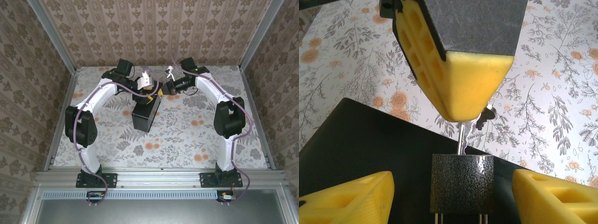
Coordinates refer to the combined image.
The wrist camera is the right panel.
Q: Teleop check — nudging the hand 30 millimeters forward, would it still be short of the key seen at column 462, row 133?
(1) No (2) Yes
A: 1
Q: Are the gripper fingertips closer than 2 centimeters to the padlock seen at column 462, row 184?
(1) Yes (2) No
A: 1
